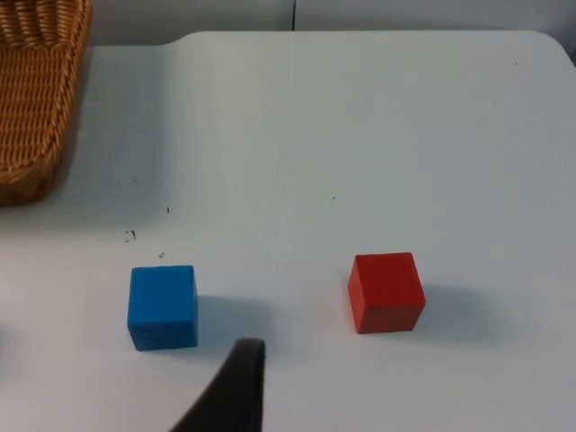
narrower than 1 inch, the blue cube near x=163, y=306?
no

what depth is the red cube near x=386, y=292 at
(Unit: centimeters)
~43.1 centimeters

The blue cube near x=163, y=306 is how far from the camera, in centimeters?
~41.7 centimeters

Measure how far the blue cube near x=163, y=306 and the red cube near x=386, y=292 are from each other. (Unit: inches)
~6.8 inches

